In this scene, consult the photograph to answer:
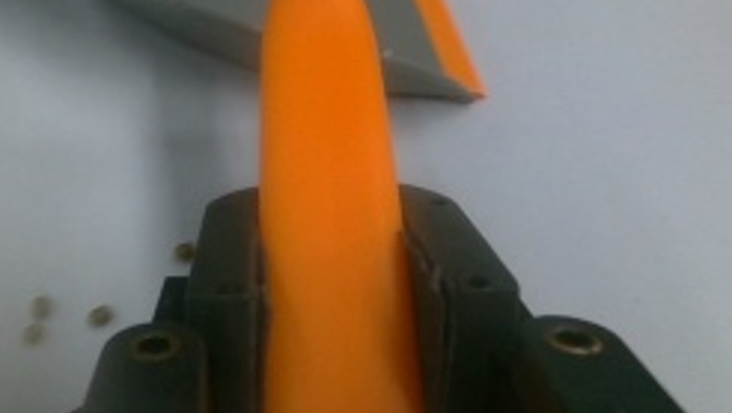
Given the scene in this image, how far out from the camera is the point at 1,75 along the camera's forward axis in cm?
16.8

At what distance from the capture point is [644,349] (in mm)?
187

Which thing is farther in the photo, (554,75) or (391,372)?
(554,75)

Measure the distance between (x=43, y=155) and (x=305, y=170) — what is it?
10.6 centimetres

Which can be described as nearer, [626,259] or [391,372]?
[391,372]

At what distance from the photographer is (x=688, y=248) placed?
21.3 cm

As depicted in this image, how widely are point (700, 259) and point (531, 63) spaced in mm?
83

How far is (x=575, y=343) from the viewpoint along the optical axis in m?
0.075

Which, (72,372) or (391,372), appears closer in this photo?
(391,372)

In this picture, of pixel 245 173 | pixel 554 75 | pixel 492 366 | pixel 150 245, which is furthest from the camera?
pixel 554 75

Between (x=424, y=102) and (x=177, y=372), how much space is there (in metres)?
0.161

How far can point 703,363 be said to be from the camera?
0.626ft

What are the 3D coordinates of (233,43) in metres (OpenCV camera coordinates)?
(-0.038, -0.047, 0.181)

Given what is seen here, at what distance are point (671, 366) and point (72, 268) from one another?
159mm

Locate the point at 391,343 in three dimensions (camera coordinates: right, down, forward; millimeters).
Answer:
(3, 17, 83)

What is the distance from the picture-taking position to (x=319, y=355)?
0.261 ft

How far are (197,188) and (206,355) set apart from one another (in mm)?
107

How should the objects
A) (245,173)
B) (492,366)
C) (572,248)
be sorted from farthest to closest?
(572,248) → (245,173) → (492,366)

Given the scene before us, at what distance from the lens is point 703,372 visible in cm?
18.9

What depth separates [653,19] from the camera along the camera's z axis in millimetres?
274

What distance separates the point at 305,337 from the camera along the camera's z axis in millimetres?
81

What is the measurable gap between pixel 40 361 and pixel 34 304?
14 millimetres

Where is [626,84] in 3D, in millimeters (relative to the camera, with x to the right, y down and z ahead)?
(92, -44, 246)
